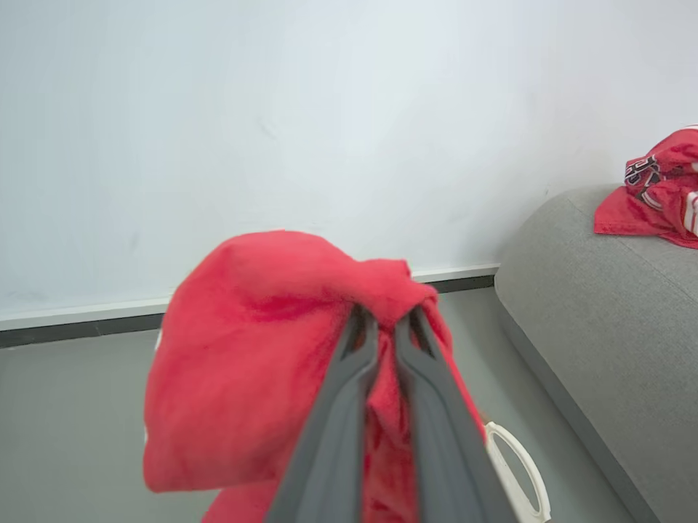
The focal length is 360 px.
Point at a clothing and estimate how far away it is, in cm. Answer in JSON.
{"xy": [683, 197], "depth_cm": 42.3}
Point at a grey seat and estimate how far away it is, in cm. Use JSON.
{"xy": [677, 340], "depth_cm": 40.0}
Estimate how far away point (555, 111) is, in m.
0.619
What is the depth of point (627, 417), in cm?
45.4
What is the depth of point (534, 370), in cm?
65.1
